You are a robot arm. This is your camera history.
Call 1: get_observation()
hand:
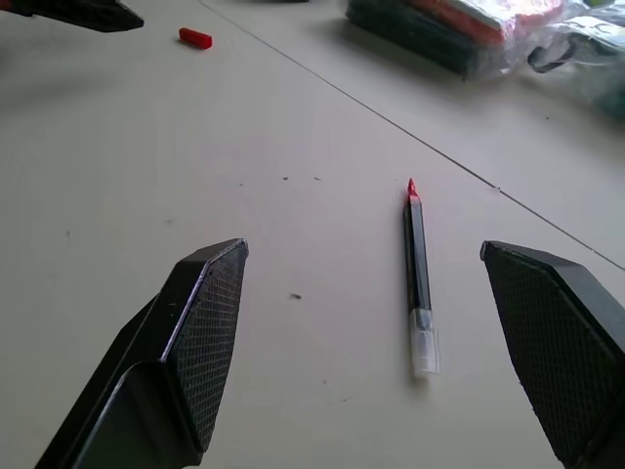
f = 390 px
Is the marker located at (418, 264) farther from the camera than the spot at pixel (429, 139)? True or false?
False

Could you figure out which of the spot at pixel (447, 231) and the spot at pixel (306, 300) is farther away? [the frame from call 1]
The spot at pixel (447, 231)

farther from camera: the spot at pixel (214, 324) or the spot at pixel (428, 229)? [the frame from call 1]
The spot at pixel (428, 229)

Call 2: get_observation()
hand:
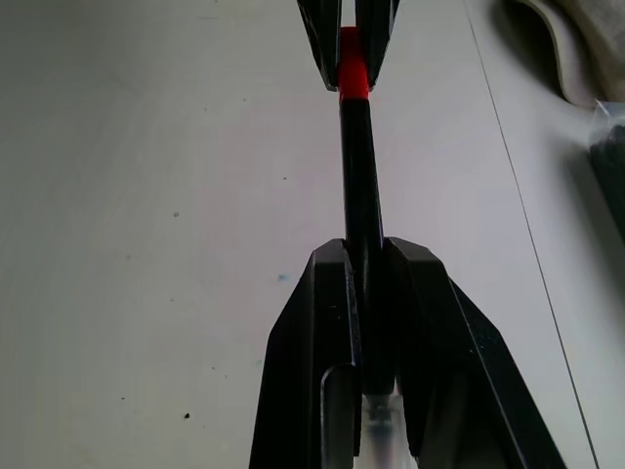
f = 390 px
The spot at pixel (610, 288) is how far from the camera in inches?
11.0 inches

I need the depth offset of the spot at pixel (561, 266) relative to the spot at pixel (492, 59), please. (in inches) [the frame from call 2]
-3.3 inches

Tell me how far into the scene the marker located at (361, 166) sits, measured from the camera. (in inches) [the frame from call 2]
3.8 inches

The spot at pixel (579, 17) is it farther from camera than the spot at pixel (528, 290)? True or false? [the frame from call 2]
True

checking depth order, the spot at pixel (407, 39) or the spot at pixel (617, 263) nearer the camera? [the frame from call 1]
The spot at pixel (617, 263)

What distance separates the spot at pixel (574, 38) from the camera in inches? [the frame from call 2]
14.3 inches

